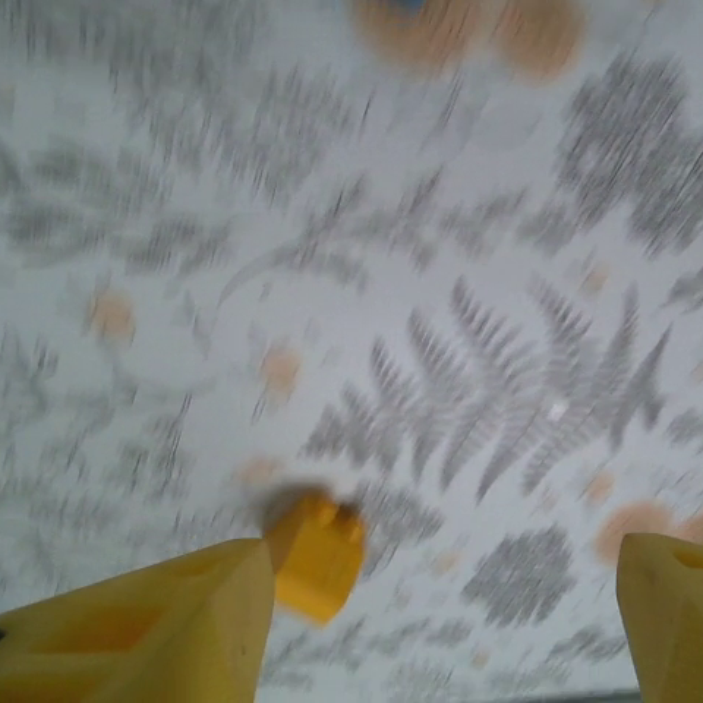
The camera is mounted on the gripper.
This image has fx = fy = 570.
The width of the small orange-yellow lego is 0.042m.
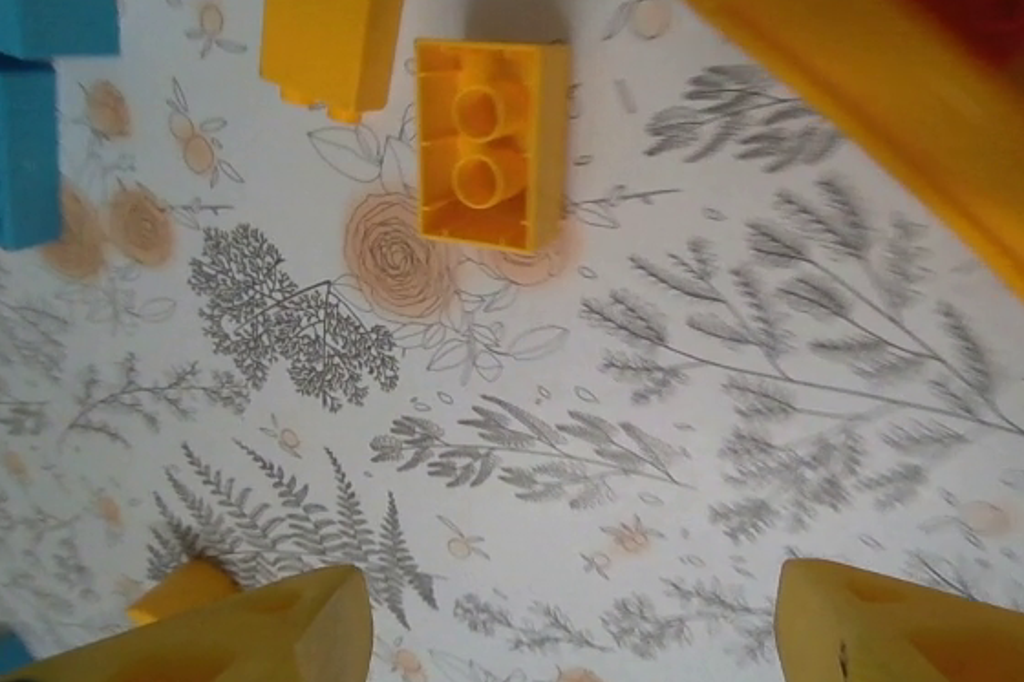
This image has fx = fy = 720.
The width of the orange brick is 0.037m.
